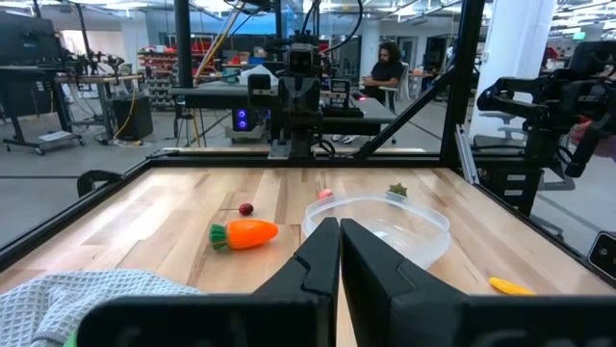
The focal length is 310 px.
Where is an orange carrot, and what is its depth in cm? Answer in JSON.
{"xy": [246, 232], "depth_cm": 43.0}
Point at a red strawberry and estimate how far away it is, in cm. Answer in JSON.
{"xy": [246, 208], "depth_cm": 53.7}
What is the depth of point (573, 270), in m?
0.388
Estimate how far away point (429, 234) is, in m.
0.465
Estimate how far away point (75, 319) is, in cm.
29.6
